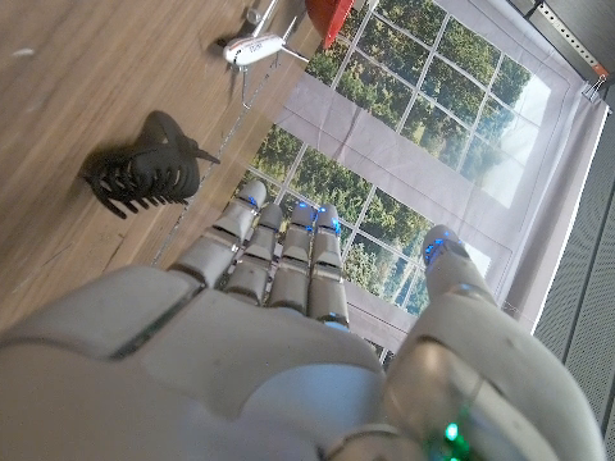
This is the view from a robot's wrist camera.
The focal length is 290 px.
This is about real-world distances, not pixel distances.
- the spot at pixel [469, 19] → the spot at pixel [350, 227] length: 67.0 centimetres
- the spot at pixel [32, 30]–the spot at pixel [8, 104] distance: 2.6 centimetres
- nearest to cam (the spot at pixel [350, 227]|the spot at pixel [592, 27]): the spot at pixel [350, 227]
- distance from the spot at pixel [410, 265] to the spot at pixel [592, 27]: 191.0 centimetres
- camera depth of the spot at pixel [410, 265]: 72.0 centimetres
